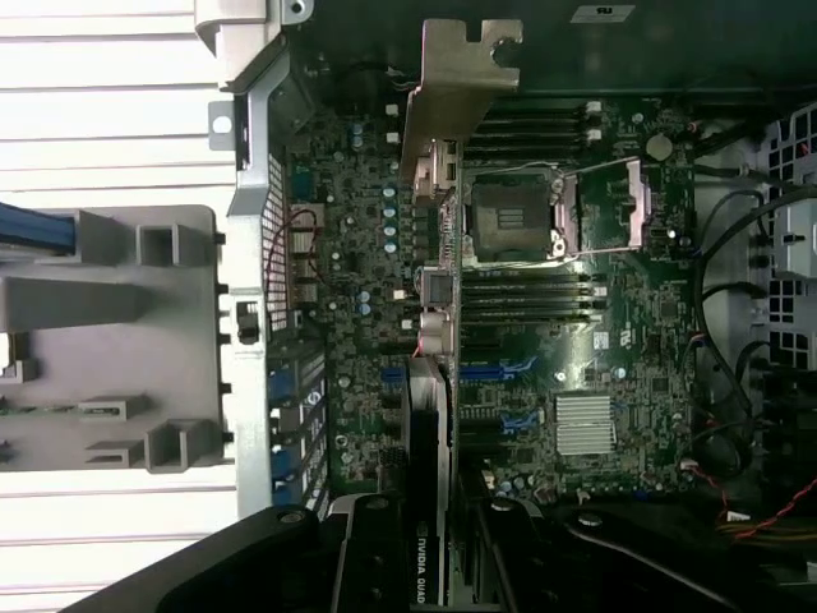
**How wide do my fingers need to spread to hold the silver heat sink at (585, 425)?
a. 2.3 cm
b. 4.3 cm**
b. 4.3 cm

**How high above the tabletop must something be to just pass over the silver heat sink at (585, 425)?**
1.9 cm

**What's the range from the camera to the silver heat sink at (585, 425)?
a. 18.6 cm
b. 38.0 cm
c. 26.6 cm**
b. 38.0 cm

